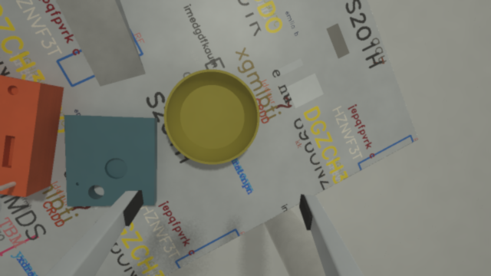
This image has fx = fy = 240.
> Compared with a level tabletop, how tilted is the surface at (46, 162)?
approximately 90°
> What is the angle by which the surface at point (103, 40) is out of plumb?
approximately 71°
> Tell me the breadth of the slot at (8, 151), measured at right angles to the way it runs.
approximately 9 mm
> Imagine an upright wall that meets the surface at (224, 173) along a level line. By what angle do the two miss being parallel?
approximately 90°
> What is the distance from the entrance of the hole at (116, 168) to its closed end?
approximately 6 mm
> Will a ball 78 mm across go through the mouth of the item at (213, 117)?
yes
